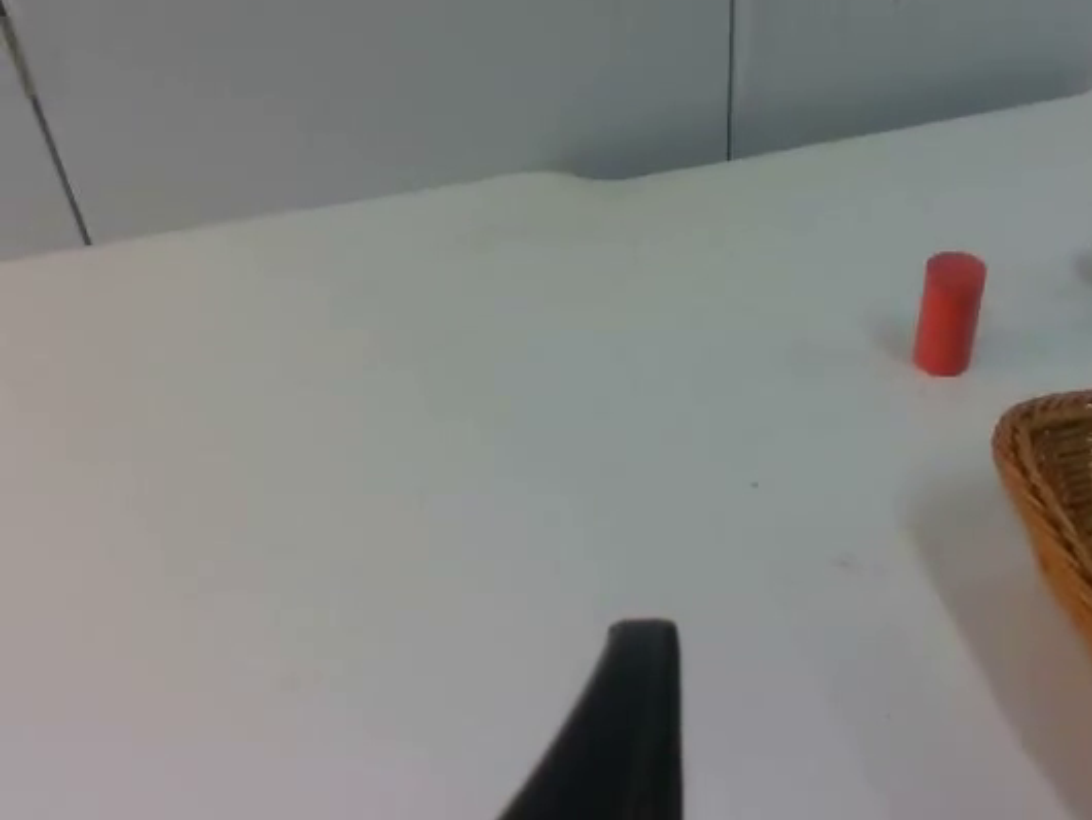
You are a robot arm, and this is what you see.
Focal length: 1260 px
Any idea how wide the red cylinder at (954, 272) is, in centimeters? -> 2.9 cm
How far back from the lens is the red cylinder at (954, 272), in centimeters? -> 64.0 cm
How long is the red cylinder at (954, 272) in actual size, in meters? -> 0.067 m
